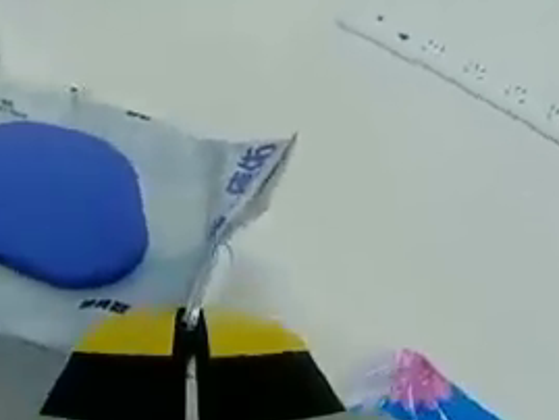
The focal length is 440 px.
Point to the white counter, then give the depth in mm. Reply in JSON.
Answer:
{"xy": [391, 171], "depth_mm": 268}

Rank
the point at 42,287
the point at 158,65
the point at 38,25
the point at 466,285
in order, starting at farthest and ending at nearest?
the point at 38,25
the point at 158,65
the point at 466,285
the point at 42,287

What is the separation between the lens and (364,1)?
40.1 centimetres

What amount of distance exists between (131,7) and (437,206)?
12.86 inches

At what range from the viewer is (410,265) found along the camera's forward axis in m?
0.23

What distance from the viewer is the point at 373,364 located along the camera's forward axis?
195 mm

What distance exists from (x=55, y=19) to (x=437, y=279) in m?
0.39

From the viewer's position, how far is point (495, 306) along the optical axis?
0.21 metres

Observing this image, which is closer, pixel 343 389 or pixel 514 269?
pixel 343 389

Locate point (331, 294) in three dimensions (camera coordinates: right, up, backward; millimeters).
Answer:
(27, -42, -216)

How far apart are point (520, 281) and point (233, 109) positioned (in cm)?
21.6

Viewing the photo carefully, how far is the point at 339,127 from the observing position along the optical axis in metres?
0.29

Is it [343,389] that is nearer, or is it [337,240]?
[343,389]

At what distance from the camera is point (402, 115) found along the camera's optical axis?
30.0cm

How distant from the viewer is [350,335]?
204mm

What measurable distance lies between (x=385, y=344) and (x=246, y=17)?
29.9 cm

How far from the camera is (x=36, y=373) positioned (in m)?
0.17

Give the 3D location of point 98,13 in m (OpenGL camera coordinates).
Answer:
(-0.170, 0.186, -0.362)
